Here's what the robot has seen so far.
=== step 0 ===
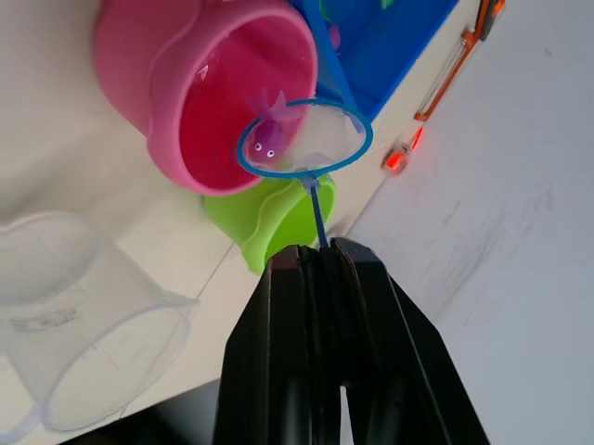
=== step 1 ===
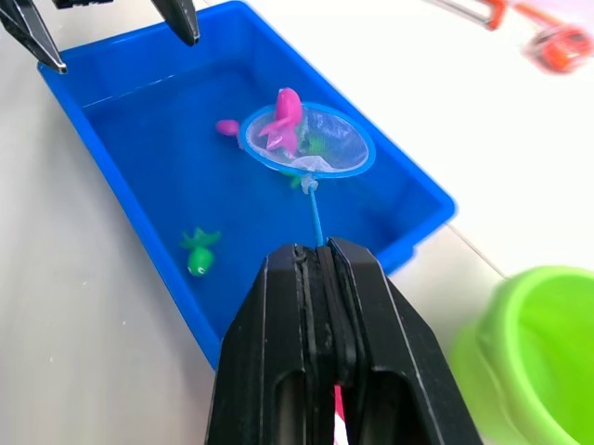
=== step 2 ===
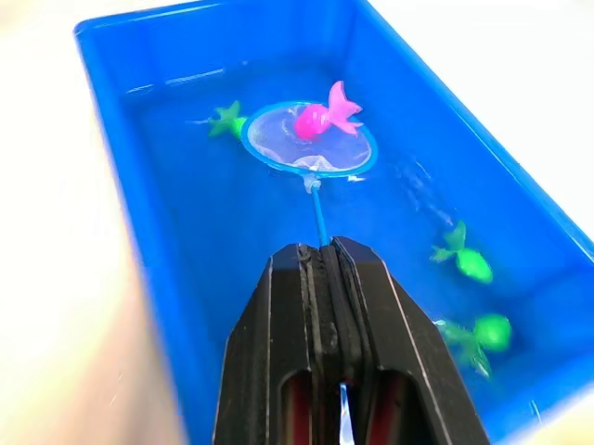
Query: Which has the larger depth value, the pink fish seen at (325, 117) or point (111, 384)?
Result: pink fish seen at (325, 117)
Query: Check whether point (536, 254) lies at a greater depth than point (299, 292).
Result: yes
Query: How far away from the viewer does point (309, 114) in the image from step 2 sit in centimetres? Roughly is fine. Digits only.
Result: 21
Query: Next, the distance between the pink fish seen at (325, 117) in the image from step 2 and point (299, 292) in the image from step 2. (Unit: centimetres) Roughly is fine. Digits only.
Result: 17
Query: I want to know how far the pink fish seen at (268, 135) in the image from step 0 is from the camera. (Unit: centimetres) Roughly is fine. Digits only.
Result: 20
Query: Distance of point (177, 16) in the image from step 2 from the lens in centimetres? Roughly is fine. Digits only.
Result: 24
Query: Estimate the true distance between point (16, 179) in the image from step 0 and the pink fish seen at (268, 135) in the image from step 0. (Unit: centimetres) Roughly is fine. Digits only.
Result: 14
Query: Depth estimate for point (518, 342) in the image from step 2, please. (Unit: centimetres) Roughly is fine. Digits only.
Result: 19
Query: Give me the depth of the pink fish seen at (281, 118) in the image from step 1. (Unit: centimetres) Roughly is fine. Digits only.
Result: 23
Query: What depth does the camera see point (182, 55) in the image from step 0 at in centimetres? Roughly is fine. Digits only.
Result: 14
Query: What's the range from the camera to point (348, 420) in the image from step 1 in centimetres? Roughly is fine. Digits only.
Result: 6
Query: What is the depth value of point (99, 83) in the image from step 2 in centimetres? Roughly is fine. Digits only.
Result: 22
